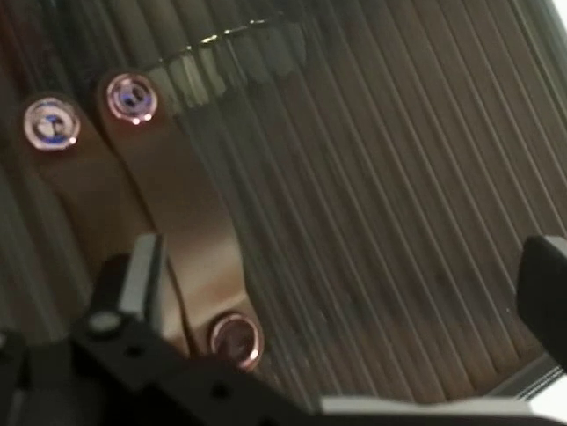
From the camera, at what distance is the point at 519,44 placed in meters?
0.265

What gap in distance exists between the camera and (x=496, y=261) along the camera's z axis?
245 mm

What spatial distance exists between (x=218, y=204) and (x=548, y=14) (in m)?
0.174

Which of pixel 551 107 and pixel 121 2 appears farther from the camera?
pixel 551 107

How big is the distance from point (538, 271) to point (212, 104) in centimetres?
10.7

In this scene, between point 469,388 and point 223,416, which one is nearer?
point 223,416

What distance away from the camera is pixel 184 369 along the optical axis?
0.096 meters

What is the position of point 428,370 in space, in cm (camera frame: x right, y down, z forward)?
(4.8, 5.3, 22.6)

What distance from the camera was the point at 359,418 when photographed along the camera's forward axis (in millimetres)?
90

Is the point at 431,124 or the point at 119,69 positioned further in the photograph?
the point at 431,124

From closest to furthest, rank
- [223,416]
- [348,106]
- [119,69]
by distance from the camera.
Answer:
[223,416]
[119,69]
[348,106]

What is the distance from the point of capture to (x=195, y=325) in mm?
177

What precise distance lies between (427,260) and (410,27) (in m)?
0.087

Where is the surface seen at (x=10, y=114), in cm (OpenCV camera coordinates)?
(-7.8, -2.8, 17.7)

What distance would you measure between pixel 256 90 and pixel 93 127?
6.0 cm

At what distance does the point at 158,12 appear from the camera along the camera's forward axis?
0.202m

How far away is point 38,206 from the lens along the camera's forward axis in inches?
6.98

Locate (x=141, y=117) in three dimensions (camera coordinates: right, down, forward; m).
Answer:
(-0.041, -0.028, 0.182)

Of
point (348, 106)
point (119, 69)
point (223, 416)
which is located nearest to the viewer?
point (223, 416)

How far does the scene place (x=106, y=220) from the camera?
0.169 m

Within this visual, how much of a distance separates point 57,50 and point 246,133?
0.211 feet

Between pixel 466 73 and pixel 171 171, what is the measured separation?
133 millimetres

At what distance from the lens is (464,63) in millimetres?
253
